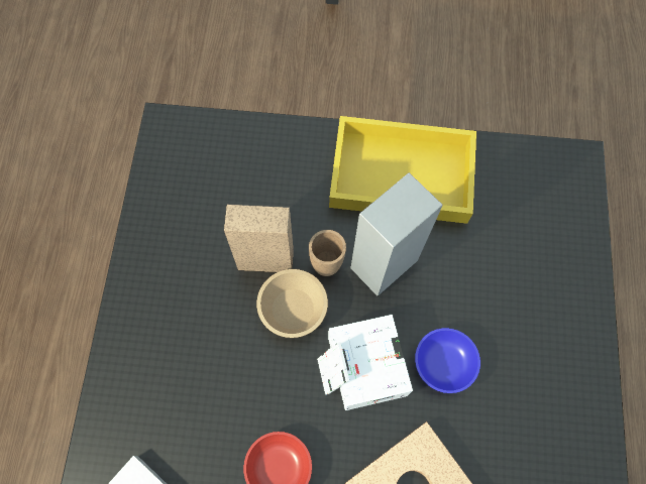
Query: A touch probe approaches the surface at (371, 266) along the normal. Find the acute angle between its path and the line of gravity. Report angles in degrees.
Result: 90°
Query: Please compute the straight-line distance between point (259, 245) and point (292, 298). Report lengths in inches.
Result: 4.5 inches
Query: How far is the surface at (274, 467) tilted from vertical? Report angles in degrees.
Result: 90°
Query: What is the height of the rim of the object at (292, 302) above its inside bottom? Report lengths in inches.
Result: 1.2 inches
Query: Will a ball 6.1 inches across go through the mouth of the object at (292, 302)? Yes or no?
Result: No
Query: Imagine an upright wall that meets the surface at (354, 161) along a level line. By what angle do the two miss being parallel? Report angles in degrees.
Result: 90°
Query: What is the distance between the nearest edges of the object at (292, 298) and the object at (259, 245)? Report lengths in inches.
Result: 0.2 inches
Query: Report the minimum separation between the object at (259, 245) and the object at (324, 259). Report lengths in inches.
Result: 0.9 inches
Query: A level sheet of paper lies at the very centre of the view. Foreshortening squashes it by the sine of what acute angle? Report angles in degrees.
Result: 69°
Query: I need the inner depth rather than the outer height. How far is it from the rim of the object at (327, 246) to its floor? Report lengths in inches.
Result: 2.4 inches
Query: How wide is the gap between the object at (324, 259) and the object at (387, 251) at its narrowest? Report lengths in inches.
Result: 0.4 inches
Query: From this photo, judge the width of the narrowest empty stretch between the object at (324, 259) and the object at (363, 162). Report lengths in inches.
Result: 2.4 inches
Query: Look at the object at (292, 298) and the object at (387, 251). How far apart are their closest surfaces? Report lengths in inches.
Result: 2.1 inches
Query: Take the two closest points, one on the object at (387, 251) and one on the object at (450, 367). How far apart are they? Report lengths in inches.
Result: 3.3 inches
